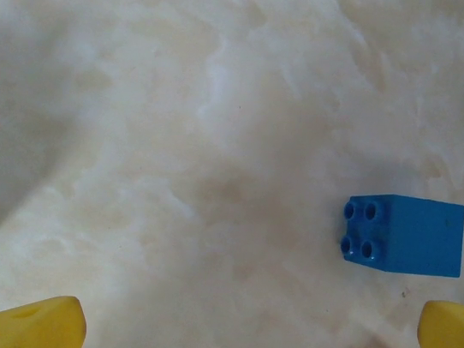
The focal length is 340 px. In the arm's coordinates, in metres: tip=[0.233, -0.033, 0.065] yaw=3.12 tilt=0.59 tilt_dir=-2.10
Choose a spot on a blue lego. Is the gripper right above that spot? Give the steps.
Blue lego: pixel (397, 233)
Where the gripper would land: (211, 278)
Error right in the image ≈ 0.070 m
Error up in the image ≈ 0.021 m
Image right, in the arm's axes = (cos(yaw), sin(yaw)) = (cos(3.12), sin(3.12)) = (-1.000, 0.022)
Image up, in the arm's axes = (-sin(yaw), cos(yaw)) = (-0.022, -1.000)
Move = error right × image right + error up × image up = 0.070 × (-1.000, 0.022) + 0.021 × (-0.022, -1.000) = (-0.070, -0.019) m
Target = tip + move = (0.233, -0.033) + (-0.070, -0.019) = (0.163, -0.052) m
Distance to move = √((-0.070)² + (-0.019)²) = 0.073 m
Lined up (within 0.02 m)? 0.073 ≥ 0.02, so no
